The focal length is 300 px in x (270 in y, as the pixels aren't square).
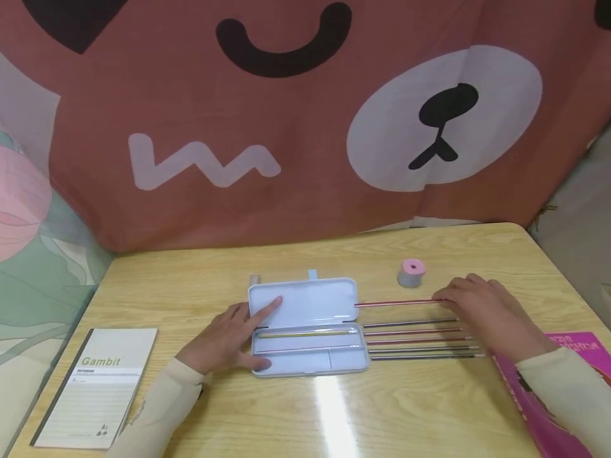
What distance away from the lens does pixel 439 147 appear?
58.7cm

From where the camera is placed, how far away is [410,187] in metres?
0.64

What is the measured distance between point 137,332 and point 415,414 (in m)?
0.52

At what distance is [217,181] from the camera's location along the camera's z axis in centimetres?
59.1

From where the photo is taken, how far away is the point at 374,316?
0.59 metres

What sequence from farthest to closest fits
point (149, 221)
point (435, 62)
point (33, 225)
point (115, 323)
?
point (149, 221) → point (115, 323) → point (33, 225) → point (435, 62)

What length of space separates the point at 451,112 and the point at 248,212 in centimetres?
43.2

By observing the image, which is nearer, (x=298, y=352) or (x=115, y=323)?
(x=298, y=352)

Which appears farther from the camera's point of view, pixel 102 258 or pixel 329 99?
pixel 102 258

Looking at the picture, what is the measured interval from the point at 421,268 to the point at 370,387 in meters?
0.26

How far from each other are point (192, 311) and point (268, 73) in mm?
514

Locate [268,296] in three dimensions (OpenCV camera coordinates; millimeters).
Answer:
(-72, 143, 568)

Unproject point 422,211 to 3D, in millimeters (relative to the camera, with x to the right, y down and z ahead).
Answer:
(262, -44, 705)

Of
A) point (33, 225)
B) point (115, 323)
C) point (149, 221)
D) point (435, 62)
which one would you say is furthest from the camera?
point (149, 221)

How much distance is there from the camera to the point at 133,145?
0.52 m

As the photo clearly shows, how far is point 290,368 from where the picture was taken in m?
0.51

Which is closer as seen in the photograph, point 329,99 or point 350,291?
point 329,99

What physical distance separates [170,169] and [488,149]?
606 mm

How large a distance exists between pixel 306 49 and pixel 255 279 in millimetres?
476

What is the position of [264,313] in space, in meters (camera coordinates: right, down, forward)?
(-0.075, 0.173, 0.548)

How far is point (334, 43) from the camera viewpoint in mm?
427

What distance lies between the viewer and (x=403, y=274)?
0.62m

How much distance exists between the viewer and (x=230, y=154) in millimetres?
546
